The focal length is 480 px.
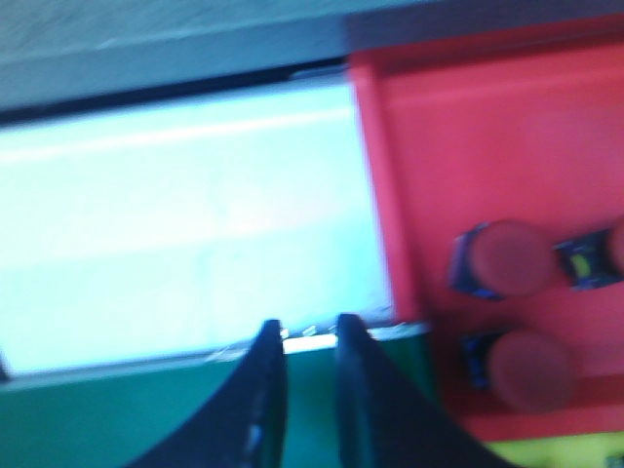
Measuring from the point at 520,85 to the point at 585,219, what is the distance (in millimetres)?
96

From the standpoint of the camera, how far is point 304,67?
13.02 inches

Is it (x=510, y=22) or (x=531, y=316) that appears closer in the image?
(x=510, y=22)

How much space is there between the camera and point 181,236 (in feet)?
1.07

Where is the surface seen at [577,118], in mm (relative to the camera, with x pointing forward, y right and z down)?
(310, 172, -67)

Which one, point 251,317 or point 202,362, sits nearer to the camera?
point 202,362

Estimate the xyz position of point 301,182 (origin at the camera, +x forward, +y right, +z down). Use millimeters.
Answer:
(323, -5, -27)

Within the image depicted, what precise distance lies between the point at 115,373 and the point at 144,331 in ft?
0.24

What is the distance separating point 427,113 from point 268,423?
279 millimetres

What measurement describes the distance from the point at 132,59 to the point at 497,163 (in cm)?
23.2

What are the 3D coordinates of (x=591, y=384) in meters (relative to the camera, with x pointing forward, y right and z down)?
(0.276, 0.161, 0.092)

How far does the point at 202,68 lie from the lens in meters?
0.30

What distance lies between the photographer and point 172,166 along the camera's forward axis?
13.10 inches

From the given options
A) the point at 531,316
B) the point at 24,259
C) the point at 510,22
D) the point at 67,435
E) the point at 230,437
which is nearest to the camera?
the point at 230,437

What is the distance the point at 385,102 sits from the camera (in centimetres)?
32.2

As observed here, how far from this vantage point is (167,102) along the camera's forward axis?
0.34 m

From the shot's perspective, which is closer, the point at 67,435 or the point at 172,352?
the point at 67,435

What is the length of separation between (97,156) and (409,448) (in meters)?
0.33

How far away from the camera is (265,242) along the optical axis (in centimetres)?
31.9

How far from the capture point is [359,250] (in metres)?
0.31

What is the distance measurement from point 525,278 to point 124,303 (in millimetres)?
245

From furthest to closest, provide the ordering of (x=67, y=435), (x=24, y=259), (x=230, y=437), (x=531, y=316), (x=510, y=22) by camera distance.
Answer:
(x=24, y=259)
(x=531, y=316)
(x=510, y=22)
(x=67, y=435)
(x=230, y=437)

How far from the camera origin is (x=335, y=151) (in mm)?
324
